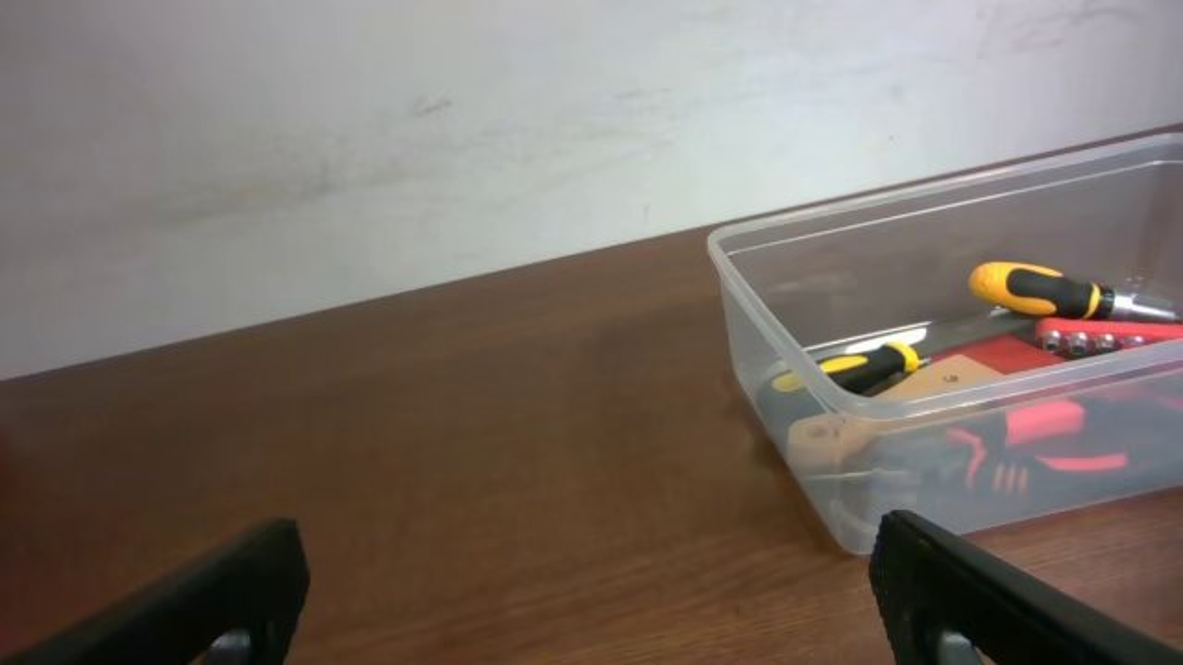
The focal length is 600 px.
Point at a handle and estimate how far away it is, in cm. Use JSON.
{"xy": [1024, 287], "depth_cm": 37.6}
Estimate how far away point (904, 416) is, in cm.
21.7
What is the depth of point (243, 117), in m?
0.527
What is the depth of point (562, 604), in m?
0.280
